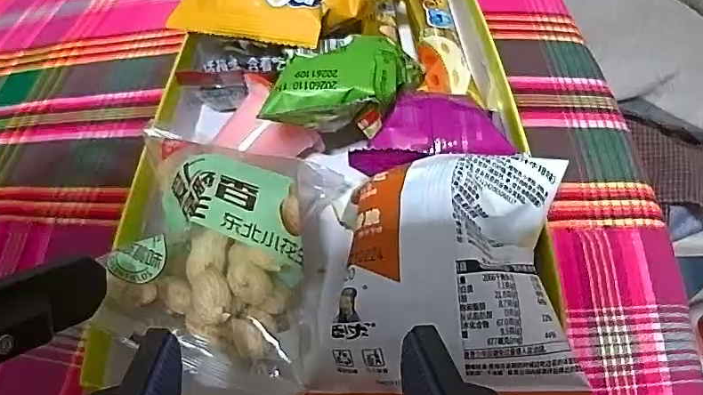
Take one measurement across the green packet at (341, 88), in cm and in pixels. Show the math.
Real span ≈ 3.7 cm
Opposite edges: (333, 130), (351, 40)
Span in the image = √((351 − 333)² + (130 − 40)²) = 92 px
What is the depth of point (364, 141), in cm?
21.5
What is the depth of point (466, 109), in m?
0.197
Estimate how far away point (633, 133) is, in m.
0.542
